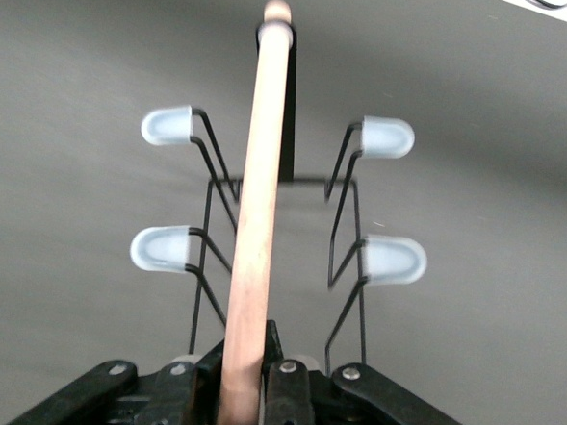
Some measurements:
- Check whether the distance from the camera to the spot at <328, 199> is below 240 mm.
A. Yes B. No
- B
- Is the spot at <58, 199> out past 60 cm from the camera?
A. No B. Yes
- A
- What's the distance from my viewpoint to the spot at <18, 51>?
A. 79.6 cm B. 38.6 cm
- B
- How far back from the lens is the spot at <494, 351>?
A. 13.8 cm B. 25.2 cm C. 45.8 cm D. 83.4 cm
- C
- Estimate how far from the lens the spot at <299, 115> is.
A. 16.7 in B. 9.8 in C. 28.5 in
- A
